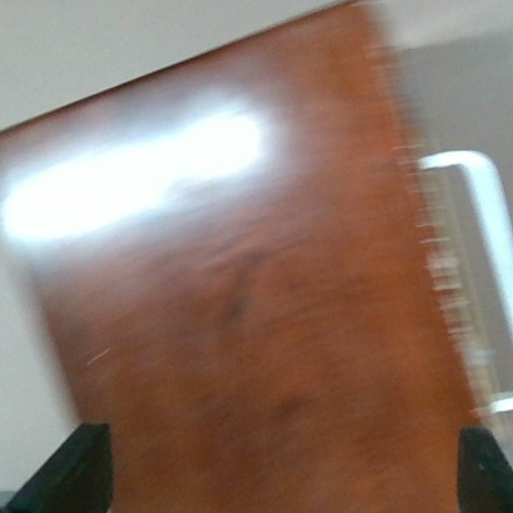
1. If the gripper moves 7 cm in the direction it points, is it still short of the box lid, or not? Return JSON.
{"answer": true}
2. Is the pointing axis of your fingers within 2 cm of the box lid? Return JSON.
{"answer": false}
